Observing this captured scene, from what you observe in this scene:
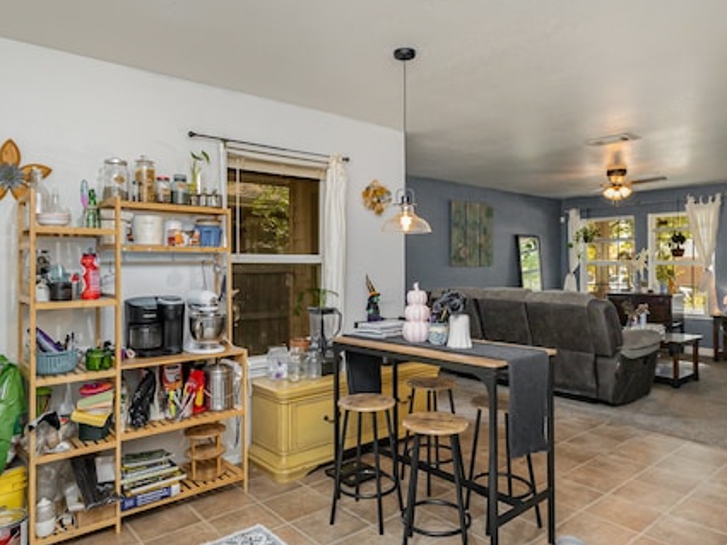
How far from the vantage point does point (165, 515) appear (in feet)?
9.51

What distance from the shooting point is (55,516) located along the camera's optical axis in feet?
8.67

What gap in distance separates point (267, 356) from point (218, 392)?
68 cm

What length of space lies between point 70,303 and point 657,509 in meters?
3.19

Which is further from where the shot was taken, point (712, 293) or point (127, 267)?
point (712, 293)

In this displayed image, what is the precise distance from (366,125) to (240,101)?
1.12 m

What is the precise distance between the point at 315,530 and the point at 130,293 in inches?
67.0

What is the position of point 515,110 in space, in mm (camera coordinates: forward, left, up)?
(4019, -1150, 1225)

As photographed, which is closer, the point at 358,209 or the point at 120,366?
the point at 120,366

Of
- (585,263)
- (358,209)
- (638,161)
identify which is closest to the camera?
(358,209)

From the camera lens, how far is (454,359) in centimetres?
240

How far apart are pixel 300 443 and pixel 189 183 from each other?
172 centimetres

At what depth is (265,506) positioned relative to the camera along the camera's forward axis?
2.97 metres

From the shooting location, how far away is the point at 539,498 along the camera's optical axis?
248 cm

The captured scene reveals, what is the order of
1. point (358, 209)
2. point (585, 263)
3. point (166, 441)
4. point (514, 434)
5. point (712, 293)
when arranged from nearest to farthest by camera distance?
point (514, 434)
point (166, 441)
point (358, 209)
point (712, 293)
point (585, 263)

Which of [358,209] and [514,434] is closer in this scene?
[514,434]

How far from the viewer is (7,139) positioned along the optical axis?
2.85 meters

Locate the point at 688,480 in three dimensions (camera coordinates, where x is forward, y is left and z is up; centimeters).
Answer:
(324, -199, -127)

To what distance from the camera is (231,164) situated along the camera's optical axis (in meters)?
3.70

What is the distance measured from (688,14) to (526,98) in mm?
1323

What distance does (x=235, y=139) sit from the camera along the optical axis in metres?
3.65

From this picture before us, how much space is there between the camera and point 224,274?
3387 millimetres

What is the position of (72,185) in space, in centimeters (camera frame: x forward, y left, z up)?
(304, 160, 48)
